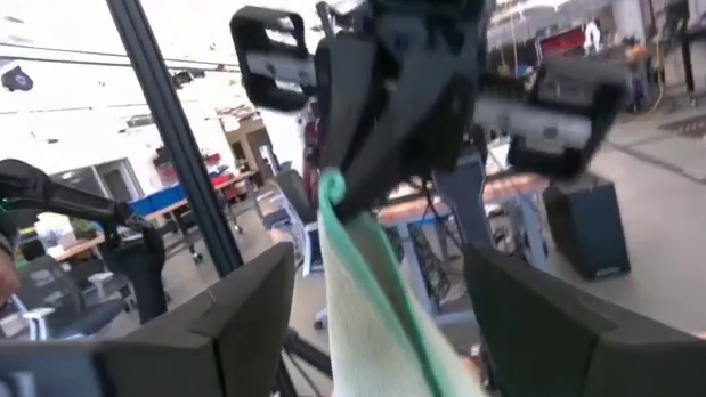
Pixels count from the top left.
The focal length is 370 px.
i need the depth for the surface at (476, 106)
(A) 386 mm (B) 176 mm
(B) 176 mm
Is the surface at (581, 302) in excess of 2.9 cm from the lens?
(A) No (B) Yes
(B) Yes
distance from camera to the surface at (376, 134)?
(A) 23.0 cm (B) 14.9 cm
(B) 14.9 cm
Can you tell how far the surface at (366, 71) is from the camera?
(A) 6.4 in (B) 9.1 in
(A) 6.4 in
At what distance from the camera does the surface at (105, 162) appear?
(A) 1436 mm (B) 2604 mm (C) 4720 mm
(C) 4720 mm
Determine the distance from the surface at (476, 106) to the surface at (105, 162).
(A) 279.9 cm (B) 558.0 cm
(B) 558.0 cm
